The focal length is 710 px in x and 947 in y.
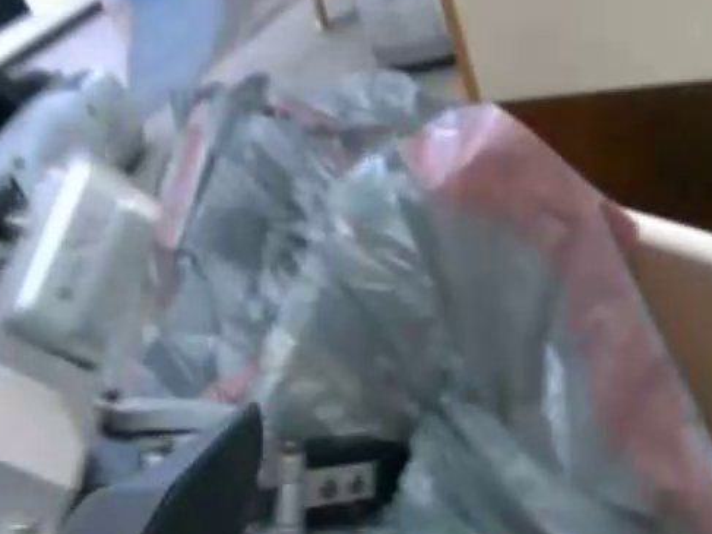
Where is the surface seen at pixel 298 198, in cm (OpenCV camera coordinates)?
(-7.3, -7.1, 103.0)

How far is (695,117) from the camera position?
767mm

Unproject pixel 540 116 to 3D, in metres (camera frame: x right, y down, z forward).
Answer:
(0.161, -0.099, 0.606)

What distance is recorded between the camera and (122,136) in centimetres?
210.8

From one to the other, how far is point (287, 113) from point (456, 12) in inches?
27.30

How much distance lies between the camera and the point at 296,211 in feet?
3.507

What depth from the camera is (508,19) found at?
0.506 meters

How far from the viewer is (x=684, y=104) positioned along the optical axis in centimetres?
76.4

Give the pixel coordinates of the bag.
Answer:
(491, 451)

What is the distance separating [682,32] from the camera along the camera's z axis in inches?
16.56

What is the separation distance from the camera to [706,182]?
0.732m

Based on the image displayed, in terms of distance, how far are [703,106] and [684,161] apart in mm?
52

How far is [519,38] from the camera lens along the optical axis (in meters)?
0.507
